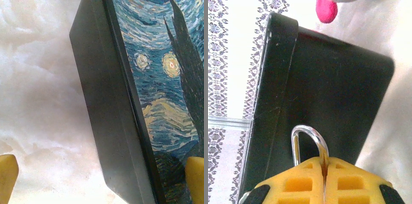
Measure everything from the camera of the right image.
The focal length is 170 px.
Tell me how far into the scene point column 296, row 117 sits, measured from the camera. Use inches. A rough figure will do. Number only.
4
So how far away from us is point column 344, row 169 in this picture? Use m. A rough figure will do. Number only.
0.08
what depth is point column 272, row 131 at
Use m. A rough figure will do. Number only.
0.10
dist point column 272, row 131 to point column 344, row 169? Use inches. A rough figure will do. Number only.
2
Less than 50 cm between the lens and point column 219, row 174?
Nope
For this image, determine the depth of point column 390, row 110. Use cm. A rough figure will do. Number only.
11
